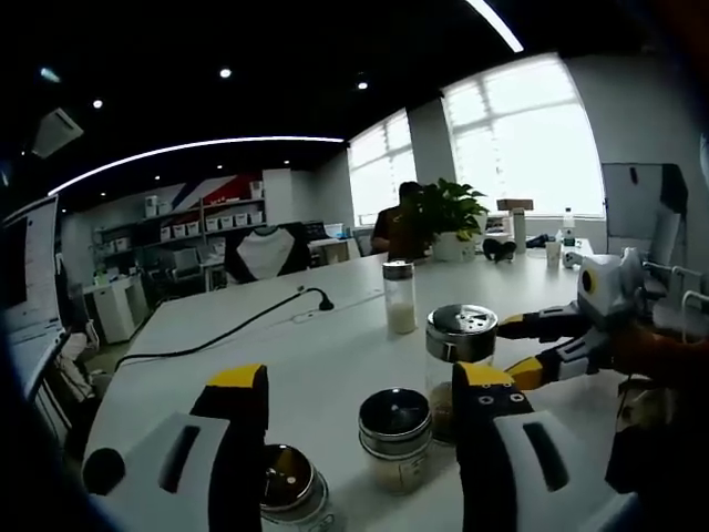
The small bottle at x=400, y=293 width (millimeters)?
49
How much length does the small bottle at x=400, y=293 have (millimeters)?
129
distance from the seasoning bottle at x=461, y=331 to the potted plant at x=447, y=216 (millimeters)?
887
